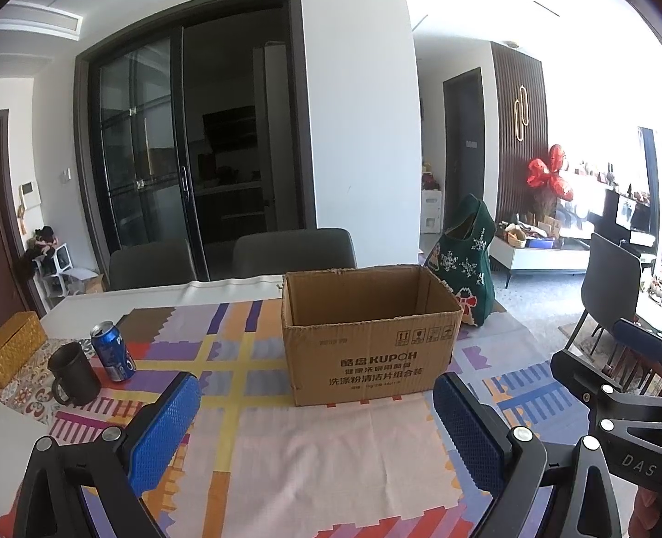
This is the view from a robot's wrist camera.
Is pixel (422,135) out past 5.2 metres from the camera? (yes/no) No
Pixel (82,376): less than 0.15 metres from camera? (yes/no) No
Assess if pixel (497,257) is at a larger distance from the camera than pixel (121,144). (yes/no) Yes
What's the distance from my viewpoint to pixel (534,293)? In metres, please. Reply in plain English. The camera is 2.09 metres from pixel (534,293).
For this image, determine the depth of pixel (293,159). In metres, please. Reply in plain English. I'd say 1.47 metres.
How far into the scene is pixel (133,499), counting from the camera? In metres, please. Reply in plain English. I'd estimate 0.04 metres.
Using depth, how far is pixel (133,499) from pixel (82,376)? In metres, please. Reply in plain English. Just about 0.51 metres.
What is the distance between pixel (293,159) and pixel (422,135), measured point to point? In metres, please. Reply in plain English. It's about 3.11 metres.
